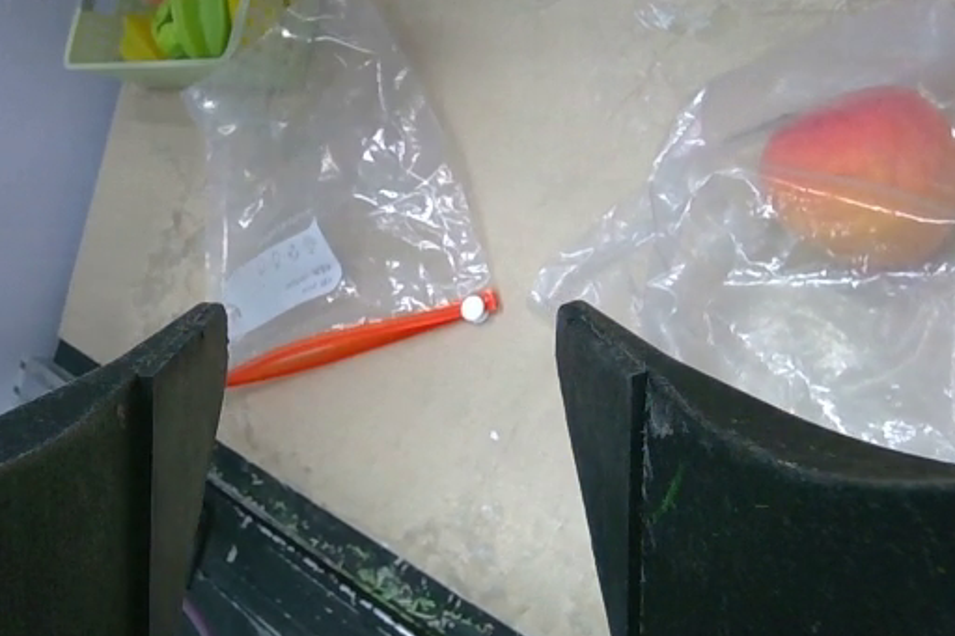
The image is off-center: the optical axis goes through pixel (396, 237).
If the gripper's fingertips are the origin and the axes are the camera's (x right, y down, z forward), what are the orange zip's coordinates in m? -0.038, 0.058, 0.362
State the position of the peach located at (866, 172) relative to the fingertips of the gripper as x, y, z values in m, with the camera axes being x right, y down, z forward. 0.211, -0.045, 0.174
